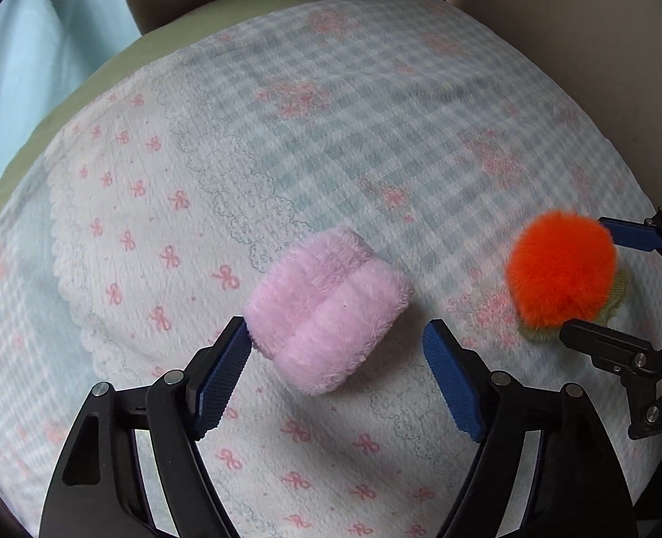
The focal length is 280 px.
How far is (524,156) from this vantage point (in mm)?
176

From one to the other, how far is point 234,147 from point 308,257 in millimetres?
111

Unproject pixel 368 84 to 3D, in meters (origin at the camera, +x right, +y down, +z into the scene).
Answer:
(0.029, -0.142, 0.181)

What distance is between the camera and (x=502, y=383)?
0.226 feet

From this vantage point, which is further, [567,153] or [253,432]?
[567,153]

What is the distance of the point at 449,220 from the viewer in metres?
0.162

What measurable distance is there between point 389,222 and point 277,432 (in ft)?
0.449

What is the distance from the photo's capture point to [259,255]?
0.499 feet

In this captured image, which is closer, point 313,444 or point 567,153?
point 313,444

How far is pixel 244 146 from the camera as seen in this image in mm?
165

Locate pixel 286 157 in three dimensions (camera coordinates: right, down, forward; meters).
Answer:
(-0.029, -0.070, 0.165)

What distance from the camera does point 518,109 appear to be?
187 millimetres

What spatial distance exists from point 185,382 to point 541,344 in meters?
0.204

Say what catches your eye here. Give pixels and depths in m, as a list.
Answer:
- pink plush [327, 312]: 0.098 m

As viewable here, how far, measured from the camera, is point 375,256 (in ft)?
0.375

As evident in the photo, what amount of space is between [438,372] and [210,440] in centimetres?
13.1

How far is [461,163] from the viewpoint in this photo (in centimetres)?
17.1

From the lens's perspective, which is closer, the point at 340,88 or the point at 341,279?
the point at 341,279
